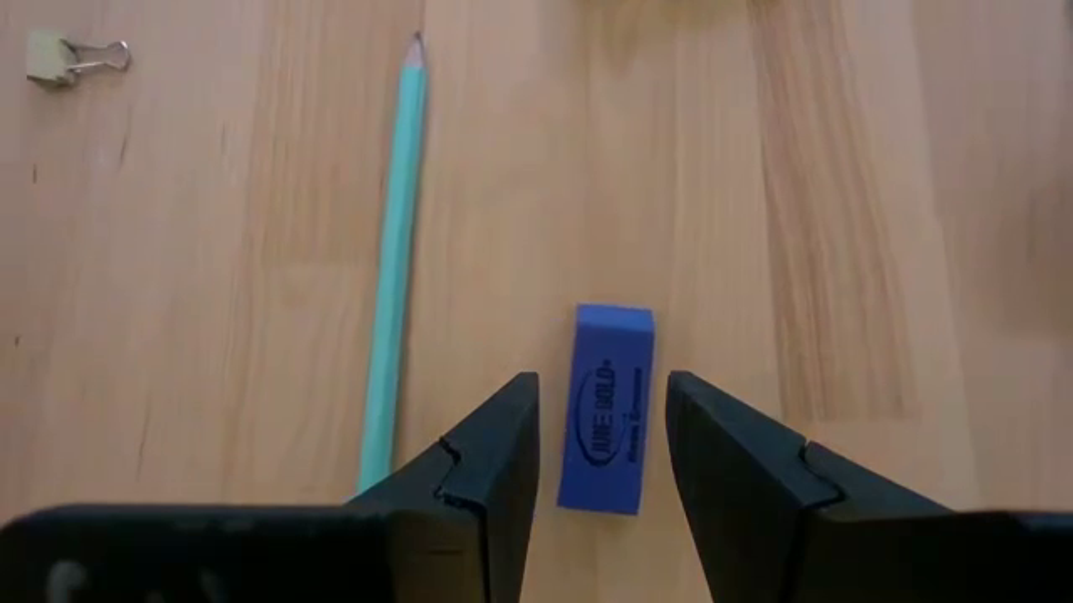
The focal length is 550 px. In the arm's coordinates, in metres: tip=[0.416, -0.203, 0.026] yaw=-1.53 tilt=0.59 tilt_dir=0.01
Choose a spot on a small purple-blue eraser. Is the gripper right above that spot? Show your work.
Small purple-blue eraser: at (607, 407)
Going straight down, the gripper lands at: (580, 409)
Offset right in the picture ≈ 0.007 m
Offset up in the picture ≈ 0.001 m
Picture right, in the arm's axes = (cos(yaw), sin(yaw)) = (cos(-1.53), sin(-1.53)) = (0.041, -0.999)
Picture up, in the arm's axes = (-sin(yaw), cos(yaw)) = (0.999, 0.041)
Move = offset right · picture right + offset up · picture up = 0.007 · (0.041, -0.999) + 0.001 · (0.999, 0.041) = (0.001, -0.007) m
Goal = tip + move = (0.416, -0.203) + (0.001, -0.007) = (0.417, -0.210) m
Length of the move = √(0.001² + (-0.007)²) = 0.007 m
Lined up (within 0.02 m)? 0.007 < 0.02, so yes
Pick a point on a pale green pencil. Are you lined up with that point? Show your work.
Pale green pencil: at (394, 252)
Going straight down, the gripper lands at: (580, 409)
Offset right in the picture ≈ -0.049 m
Offset up in the picture ≈ 0.043 m
Picture right, in the arm's axes = (cos(yaw), sin(yaw)) = (cos(-1.53), sin(-1.53)) = (0.041, -0.999)
Picture up, in the arm's axes = (-sin(yaw), cos(yaw)) = (0.999, 0.041)
Move = offset right · picture right + offset up · picture up = -0.049 · (0.041, -0.999) + 0.043 · (0.999, 0.041) = (0.041, 0.051) m
Goal = tip + move = (0.416, -0.203) + (0.041, 0.051) = (0.457, -0.152) m
Length of the move = √(0.041² + 0.051²) = 0.065 m
Lined up (within 0.02 m)? 0.065 ≥ 0.02, so no
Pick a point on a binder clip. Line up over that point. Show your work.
Binder clip: at (61, 61)
Going straight down, the gripper lands at: (580, 409)
Offset right in the picture ≈ -0.149 m
Offset up in the picture ≈ 0.100 m
Picture right, in the arm's axes = (cos(yaw), sin(yaw)) = (cos(-1.53), sin(-1.53)) = (0.041, -0.999)
Picture up, in the arm's axes = (-sin(yaw), cos(yaw)) = (0.999, 0.041)
Move = offset right · picture right + offset up · picture up = -0.149 · (0.041, -0.999) + 0.100 · (0.999, 0.041) = (0.094, 0.153) m
Goal = tip + move = (0.416, -0.203) + (0.094, 0.153) = (0.510, -0.050) m
Length of the move = √(0.094² + 0.153²) = 0.180 m
Lined up to begin with (within 0.02 m)? 0.180 ≥ 0.02, so no
